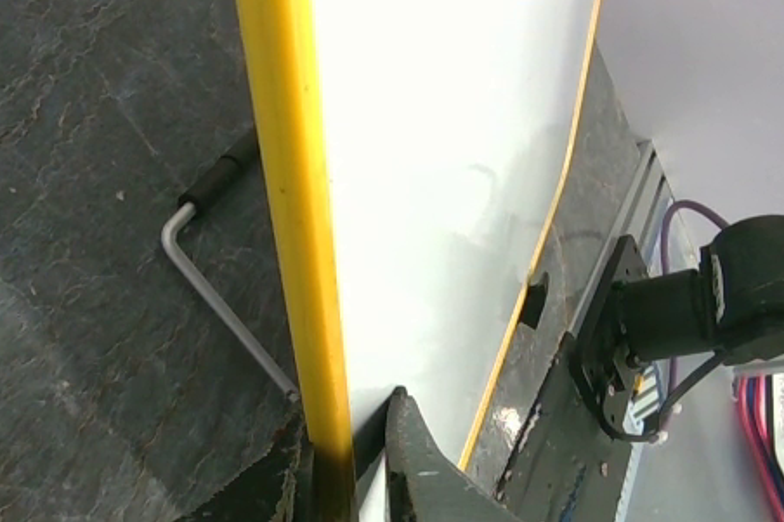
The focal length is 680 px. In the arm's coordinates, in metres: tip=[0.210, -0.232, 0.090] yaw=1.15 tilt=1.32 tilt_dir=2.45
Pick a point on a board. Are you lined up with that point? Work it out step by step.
Board: pixel (417, 39)
Going straight down, the gripper lands at: (143, 457)
Offset right in the picture ≈ -0.040 m (measured parallel to the ground, though from here the point appears right of the landing spot)
Offset up in the picture ≈ 0.043 m
Picture right, in the arm's axes = (cos(yaw), sin(yaw)) = (cos(1.15), sin(1.15)) = (0.408, 0.913)
Picture up, in the arm's axes = (-sin(yaw), cos(yaw)) = (-0.913, 0.408)
Move = offset right × picture right + offset up × picture up = -0.040 × (0.408, 0.913) + 0.043 × (-0.913, 0.408) = (-0.056, -0.019) m
Target = tip + move = (0.210, -0.232) + (-0.056, -0.019) = (0.154, -0.251) m
Distance to move = √((-0.056)² + (-0.019)²) = 0.059 m
Lined up (within 0.02 m)? 0.059 ≥ 0.02, so no
